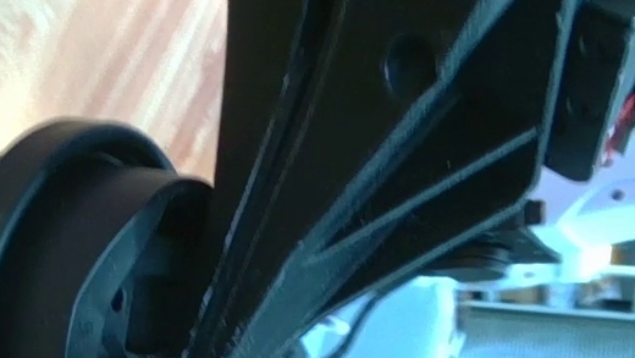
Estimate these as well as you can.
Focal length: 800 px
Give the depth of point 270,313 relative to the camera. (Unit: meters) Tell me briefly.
From the lens, point 270,313 is about 0.149 m away.
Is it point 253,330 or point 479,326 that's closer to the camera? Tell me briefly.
For point 253,330 versus point 479,326, closer to the camera is point 253,330.
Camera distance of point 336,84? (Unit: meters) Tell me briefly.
From the lens, point 336,84 is about 0.127 m away.
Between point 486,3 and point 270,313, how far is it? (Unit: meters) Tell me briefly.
The vector from point 270,313 to point 486,3 has a length of 0.066 m.
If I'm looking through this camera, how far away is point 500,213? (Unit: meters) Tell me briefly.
The estimated depth of point 500,213 from the camera is 0.170 m.
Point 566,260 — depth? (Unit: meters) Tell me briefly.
The depth of point 566,260 is 0.465 m.
